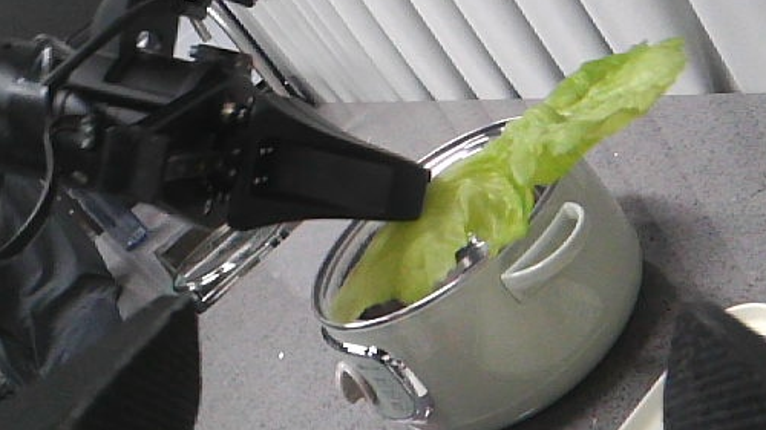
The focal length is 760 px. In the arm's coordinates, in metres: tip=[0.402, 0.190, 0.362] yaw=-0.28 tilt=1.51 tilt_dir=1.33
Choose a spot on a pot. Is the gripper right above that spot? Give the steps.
Pot: at (468, 360)
Going straight down, the gripper lands: below the image
Offset right in the image ≈ -0.125 m
Offset up in the image ≈ 0.302 m
Image right, in the arm's axes = (cos(yaw), sin(yaw)) = (cos(-0.28), sin(-0.28)) = (0.961, -0.276)
Image up, in the arm's axes = (-sin(yaw), cos(yaw)) = (0.276, 0.961)
Move = offset right * image right + offset up * image up = -0.125 * (0.961, -0.276) + 0.302 * (0.276, 0.961) = (-0.037, 0.325) m
New position = tip + move = (0.402, 0.190) + (-0.037, 0.325) = (0.365, 0.515) m
Length of the move = sqrt((-0.037)^2 + 0.325^2) = 0.327 m
Lined up (within 0.02 m)? 0.327 >= 0.02, so no
